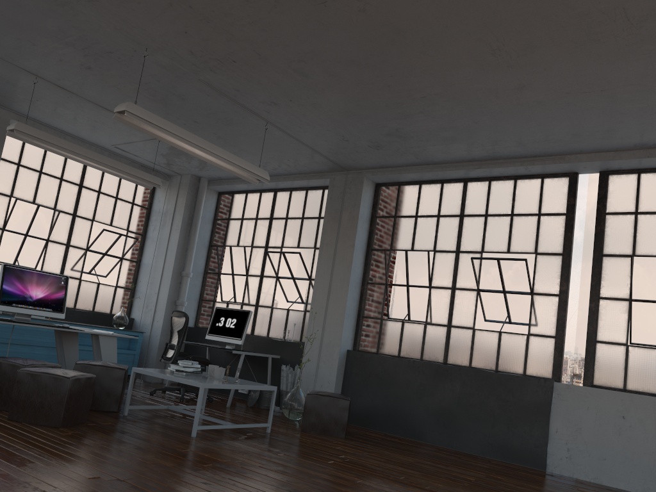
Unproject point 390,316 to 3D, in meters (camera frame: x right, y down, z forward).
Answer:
(0.81, 0.71, 7.37)

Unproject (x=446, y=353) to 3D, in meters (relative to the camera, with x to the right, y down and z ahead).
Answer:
(1.38, 1.07, 6.65)

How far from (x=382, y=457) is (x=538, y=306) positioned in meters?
2.45

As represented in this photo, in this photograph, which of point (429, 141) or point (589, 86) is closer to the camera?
point (589, 86)

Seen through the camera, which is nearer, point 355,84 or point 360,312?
point 355,84

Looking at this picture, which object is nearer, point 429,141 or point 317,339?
point 429,141

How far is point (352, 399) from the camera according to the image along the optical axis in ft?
23.2

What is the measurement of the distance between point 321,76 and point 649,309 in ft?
12.8

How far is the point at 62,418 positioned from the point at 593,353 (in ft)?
16.2

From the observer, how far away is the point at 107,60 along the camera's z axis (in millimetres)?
5397

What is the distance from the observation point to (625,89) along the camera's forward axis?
14.9ft

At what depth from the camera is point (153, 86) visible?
5.85m

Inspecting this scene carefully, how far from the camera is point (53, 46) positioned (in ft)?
17.3

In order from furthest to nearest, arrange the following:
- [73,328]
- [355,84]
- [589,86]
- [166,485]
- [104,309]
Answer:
[104,309] → [73,328] → [355,84] → [589,86] → [166,485]

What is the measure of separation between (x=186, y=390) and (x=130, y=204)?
3.45m

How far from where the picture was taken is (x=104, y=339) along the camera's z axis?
623 cm

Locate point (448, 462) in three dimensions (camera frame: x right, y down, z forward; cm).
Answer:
(114, 189, 537)

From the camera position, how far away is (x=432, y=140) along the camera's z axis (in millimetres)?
6173

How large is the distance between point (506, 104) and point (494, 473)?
333cm

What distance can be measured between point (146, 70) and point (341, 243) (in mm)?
3205

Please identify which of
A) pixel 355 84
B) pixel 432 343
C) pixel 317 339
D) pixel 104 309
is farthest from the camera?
pixel 104 309

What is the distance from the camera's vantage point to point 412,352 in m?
6.93

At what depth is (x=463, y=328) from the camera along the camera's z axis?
261 inches
